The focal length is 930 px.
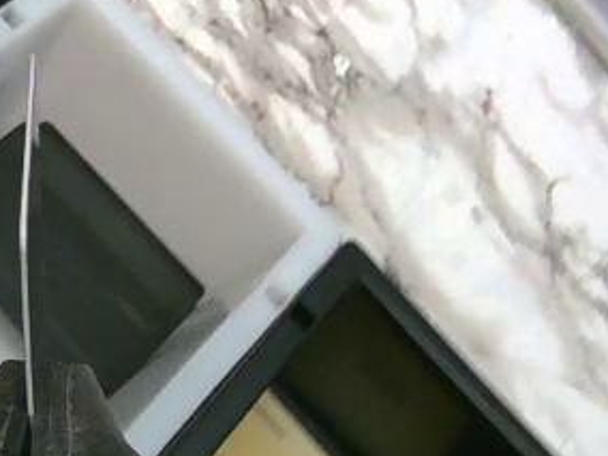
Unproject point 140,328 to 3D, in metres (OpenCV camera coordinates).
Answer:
(-0.057, 0.035, 0.320)

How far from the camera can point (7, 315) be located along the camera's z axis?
0.989ft

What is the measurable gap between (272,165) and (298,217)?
0.018 meters

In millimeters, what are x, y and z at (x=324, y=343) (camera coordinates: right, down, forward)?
(6, 40, 325)

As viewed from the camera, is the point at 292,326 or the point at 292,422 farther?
the point at 292,422

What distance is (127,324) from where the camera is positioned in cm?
31.8

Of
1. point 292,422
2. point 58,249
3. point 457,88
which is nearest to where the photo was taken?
point 58,249

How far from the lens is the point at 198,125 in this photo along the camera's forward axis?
0.285 metres

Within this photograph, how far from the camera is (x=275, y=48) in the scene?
42.0 centimetres

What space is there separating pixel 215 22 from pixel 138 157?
0.390 ft

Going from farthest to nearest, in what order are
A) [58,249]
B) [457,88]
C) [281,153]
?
[457,88]
[281,153]
[58,249]

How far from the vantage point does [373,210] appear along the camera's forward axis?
415 mm

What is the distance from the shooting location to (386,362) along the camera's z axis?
1.057 ft

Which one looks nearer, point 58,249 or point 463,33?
point 58,249

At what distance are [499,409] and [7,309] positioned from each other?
162mm

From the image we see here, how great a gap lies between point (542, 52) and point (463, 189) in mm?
109

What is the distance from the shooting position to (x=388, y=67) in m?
0.452

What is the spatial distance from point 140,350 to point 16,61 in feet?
0.355

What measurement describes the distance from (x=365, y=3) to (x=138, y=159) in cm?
19.1

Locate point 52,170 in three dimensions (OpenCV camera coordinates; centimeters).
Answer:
(-8.9, -2.1, 32.0)

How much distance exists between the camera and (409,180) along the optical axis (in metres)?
0.432

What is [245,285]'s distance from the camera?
300 millimetres

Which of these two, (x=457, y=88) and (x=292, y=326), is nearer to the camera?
(x=292, y=326)
